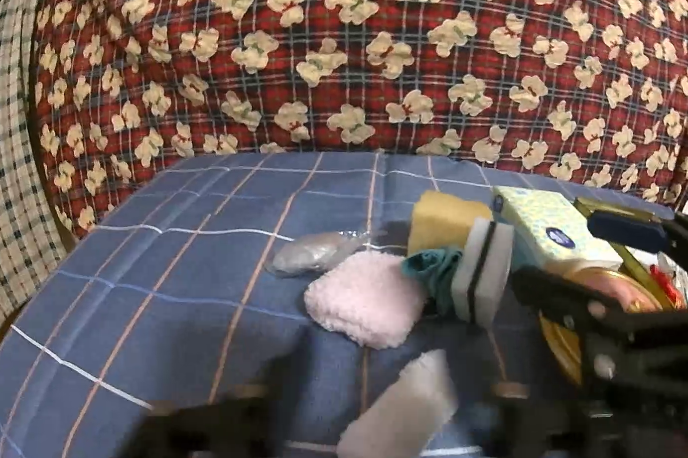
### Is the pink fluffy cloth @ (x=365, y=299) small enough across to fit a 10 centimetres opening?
yes

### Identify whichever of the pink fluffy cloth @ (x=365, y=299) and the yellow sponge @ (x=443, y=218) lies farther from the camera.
the yellow sponge

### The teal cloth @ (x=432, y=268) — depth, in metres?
0.183 metres

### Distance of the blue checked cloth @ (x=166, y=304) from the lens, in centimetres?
19.2 centimetres

